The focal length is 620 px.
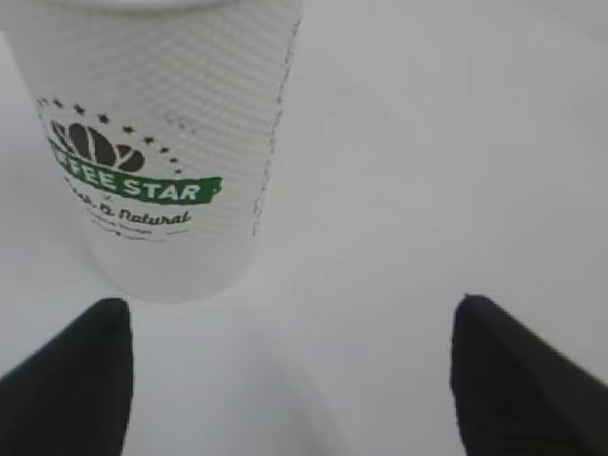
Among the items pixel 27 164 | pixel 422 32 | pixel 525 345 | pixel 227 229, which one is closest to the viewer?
pixel 525 345

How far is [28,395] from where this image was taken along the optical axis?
0.085 meters

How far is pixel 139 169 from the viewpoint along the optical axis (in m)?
0.153

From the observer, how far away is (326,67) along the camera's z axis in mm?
315

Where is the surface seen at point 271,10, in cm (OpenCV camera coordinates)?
(-0.7, -4.7, 13.3)

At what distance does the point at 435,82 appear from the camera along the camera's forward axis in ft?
1.025

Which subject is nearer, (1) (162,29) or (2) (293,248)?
(1) (162,29)

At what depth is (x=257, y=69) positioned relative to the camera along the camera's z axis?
0.143 meters

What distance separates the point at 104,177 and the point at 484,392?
104mm

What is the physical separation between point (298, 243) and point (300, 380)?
0.055 m

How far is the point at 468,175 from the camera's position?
26.4 cm

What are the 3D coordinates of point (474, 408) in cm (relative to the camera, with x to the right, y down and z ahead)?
(2.9, 3.1, 11.3)

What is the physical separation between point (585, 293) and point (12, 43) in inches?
7.75

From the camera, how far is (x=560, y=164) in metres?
0.274

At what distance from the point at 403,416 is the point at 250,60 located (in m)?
0.112

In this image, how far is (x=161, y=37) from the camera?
12.1 cm

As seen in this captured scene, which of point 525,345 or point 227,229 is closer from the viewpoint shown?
point 525,345

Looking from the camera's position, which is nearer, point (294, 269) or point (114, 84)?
point (114, 84)

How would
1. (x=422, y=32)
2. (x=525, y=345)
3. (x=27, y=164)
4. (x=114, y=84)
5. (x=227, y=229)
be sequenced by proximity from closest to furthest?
(x=525, y=345) → (x=114, y=84) → (x=227, y=229) → (x=27, y=164) → (x=422, y=32)

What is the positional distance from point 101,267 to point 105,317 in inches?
4.43

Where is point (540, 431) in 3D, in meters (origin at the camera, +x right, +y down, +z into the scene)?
(0.032, 0.027, 0.088)

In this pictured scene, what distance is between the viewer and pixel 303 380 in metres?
0.192

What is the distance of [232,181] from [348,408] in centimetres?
7.5
